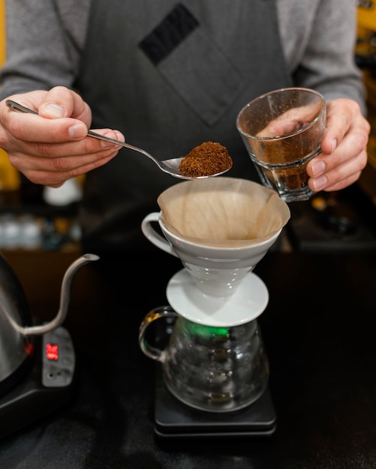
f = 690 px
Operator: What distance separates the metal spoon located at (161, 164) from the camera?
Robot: 0.633 meters
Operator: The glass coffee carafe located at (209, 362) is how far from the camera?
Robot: 0.664 meters
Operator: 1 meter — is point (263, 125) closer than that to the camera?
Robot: Yes
